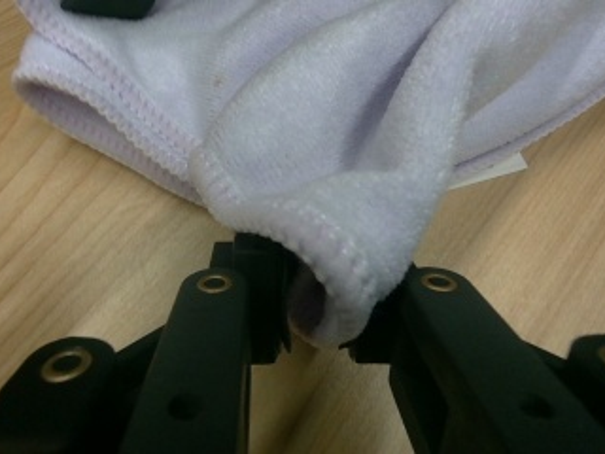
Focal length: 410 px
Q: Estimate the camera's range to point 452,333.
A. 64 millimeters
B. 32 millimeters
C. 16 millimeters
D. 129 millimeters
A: A.
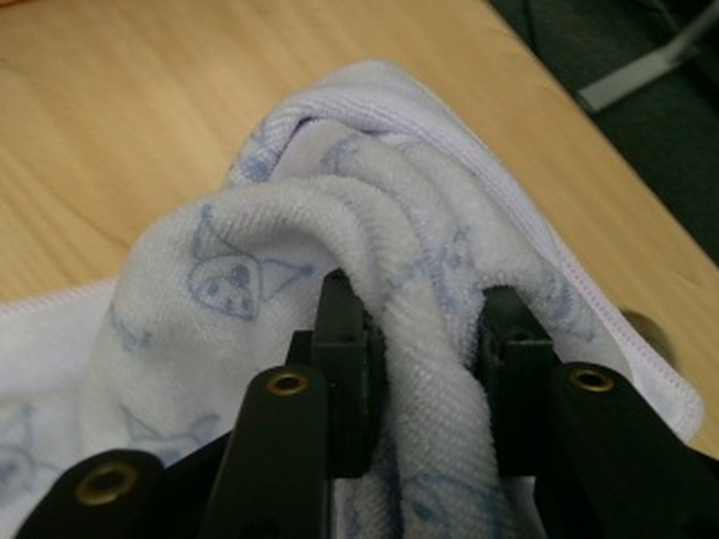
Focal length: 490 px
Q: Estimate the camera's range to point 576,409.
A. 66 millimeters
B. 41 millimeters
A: A.
